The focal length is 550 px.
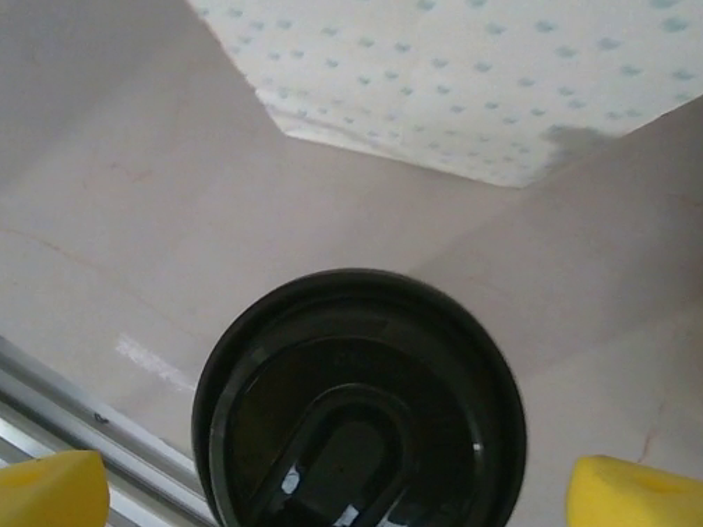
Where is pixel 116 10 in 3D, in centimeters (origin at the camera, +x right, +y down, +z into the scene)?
(-11.5, -12.3, 26.5)

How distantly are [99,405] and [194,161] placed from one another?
129 millimetres

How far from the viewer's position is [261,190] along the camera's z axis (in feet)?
0.84

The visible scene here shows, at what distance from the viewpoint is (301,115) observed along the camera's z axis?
0.21 meters

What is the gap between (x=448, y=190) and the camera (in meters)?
0.25

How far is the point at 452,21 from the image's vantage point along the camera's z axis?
0.357ft

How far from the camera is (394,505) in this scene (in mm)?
129

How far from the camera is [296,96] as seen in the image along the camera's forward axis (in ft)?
0.61

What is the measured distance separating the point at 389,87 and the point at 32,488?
0.413ft

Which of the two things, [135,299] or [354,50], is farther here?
[135,299]

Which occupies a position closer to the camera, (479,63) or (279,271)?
(479,63)

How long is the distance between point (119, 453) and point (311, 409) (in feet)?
0.59

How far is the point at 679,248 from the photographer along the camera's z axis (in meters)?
0.24

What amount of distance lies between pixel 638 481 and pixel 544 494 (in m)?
0.18

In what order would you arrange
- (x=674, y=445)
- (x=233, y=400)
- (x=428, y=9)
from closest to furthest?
(x=428, y=9)
(x=233, y=400)
(x=674, y=445)

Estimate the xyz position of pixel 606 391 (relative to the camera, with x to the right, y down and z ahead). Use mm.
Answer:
(111, 56, 241)

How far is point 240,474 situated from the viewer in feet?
0.43

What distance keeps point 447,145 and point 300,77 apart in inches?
2.30

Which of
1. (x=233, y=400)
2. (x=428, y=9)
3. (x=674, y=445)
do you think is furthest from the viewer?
(x=674, y=445)

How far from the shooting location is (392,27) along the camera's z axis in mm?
118

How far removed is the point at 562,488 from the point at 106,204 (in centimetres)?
25.1

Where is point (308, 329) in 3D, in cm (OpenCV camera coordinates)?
(-1.0, 1.6, 13.2)

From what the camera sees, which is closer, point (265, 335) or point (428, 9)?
point (428, 9)
